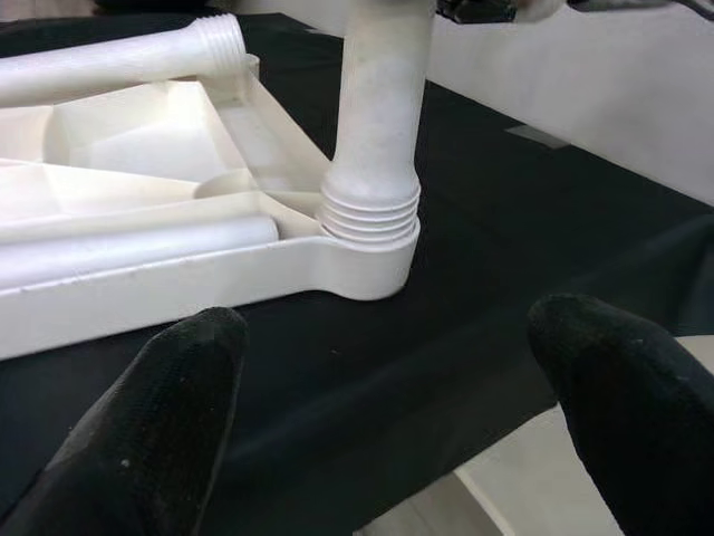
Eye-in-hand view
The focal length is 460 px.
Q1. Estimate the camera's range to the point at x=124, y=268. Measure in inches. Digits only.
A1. 6.8

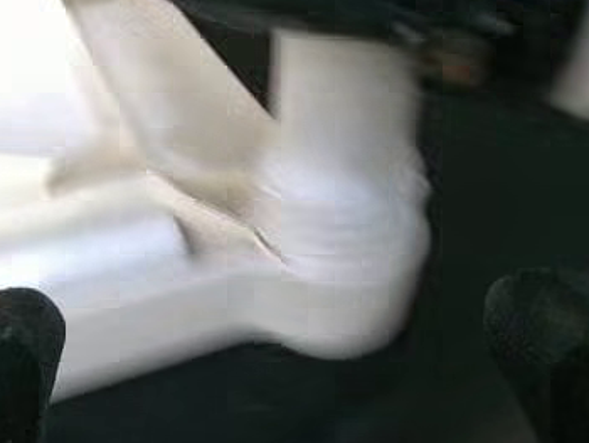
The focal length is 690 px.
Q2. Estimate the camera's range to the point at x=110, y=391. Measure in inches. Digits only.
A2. 7.7

